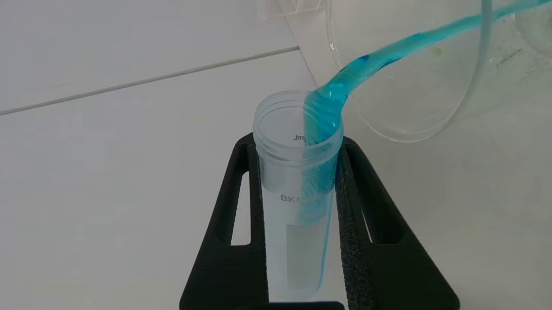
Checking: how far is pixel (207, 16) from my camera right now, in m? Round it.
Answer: 0.44 meters from the camera.
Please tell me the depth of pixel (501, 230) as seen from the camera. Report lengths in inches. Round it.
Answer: It's 9 inches away.
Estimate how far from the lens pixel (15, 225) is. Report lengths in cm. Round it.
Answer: The camera is 31 centimeters from pixel (15, 225).
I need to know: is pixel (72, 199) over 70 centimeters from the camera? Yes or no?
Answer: no
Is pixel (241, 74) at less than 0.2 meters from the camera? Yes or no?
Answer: no
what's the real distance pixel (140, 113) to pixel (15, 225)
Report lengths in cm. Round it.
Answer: About 16 centimeters apart.
